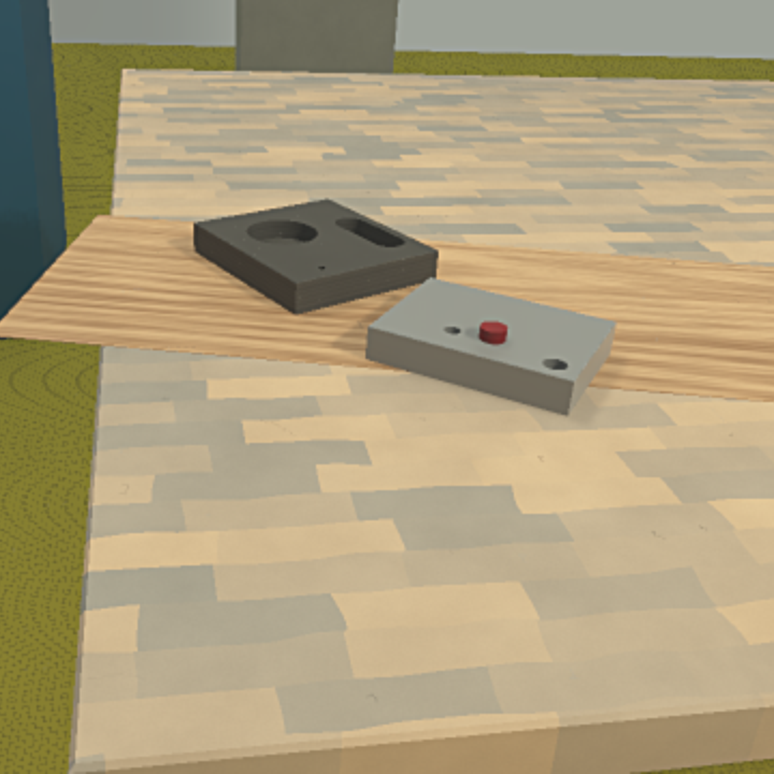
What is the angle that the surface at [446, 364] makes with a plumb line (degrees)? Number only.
0
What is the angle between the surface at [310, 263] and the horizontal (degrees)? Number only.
0
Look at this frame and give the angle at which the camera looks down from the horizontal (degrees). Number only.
28
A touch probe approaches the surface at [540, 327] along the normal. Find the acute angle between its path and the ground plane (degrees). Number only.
90
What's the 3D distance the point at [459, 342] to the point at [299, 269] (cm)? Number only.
12.3
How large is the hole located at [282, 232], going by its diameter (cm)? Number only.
4.6
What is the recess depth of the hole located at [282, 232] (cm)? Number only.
1.2
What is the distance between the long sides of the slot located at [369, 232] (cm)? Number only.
2.2
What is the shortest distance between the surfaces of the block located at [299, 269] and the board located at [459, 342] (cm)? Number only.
3.0
